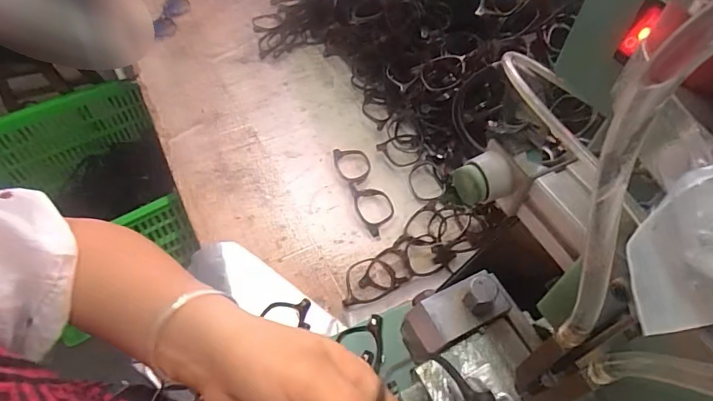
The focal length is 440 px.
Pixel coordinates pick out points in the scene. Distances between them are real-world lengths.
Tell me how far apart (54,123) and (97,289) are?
4.395 feet

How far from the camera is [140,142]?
150.9 centimetres

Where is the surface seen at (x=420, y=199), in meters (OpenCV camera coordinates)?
(0.091, -0.002, 0.623)

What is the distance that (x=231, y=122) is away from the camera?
2.294 ft

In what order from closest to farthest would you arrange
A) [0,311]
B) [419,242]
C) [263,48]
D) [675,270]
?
1. [675,270]
2. [0,311]
3. [419,242]
4. [263,48]

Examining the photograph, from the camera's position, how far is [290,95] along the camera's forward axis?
0.754 m

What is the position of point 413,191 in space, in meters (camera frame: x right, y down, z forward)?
(0.083, -0.013, 0.631)

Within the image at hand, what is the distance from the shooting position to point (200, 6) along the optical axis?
90.9 cm

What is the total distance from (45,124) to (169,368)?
144.2 cm

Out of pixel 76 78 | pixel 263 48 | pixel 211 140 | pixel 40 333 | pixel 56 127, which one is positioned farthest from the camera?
pixel 76 78

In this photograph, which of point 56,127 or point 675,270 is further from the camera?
point 56,127

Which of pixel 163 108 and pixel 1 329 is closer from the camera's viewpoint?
pixel 1 329

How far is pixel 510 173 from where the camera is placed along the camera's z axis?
21.6 centimetres

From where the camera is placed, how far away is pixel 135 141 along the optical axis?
1.504 metres

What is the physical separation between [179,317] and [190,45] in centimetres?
69.9

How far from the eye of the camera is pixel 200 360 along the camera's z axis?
0.251m

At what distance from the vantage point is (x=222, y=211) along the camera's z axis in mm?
590

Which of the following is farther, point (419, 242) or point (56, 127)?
point (56, 127)

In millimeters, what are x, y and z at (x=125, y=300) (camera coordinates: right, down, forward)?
(-159, 69, 305)

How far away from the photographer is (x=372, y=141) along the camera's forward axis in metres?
0.696

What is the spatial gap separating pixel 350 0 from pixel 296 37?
15.3 cm

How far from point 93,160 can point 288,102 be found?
41.95 inches

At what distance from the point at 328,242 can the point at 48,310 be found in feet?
1.028
